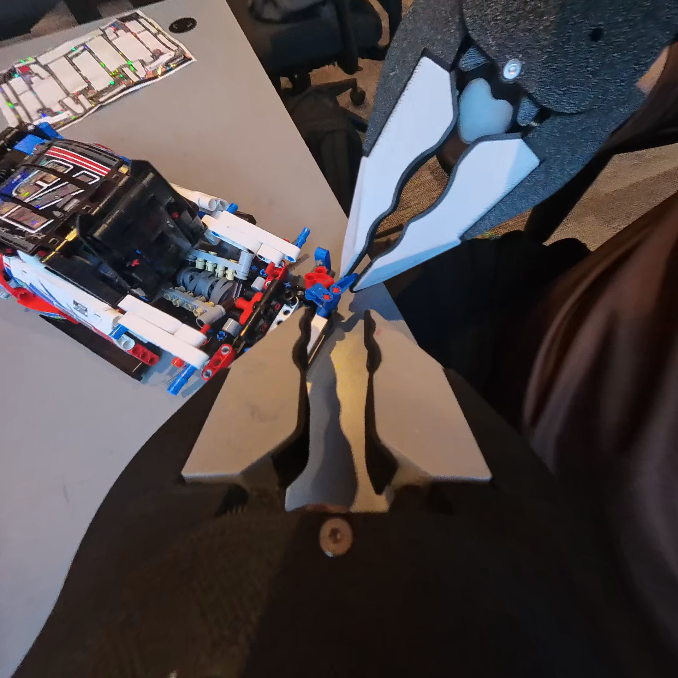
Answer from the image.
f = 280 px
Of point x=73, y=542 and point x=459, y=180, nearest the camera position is point x=459, y=180.
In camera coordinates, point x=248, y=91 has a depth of thirty centimetres.
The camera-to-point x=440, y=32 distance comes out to eleven centimetres.
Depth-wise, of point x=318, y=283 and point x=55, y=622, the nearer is point x=55, y=622.
